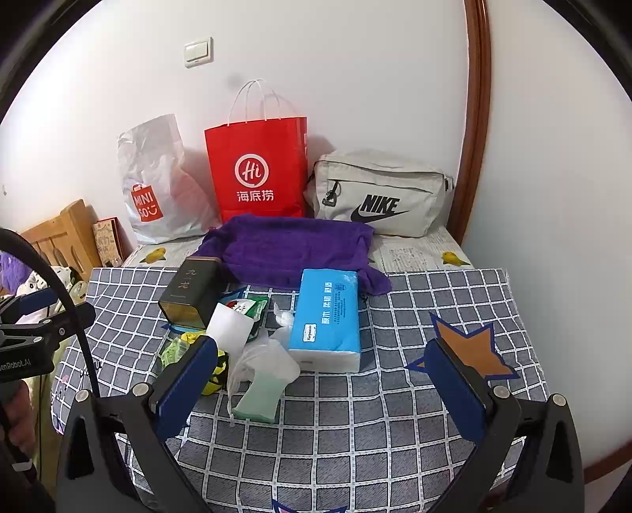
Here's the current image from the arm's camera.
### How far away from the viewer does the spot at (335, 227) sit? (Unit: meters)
~0.573 meters

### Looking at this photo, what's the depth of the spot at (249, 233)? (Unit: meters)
~0.586 meters

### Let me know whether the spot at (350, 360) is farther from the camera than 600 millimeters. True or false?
False

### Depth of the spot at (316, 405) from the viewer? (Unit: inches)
~10.7 inches

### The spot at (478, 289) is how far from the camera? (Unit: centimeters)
~41.6 centimeters

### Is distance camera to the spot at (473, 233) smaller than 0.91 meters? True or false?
True

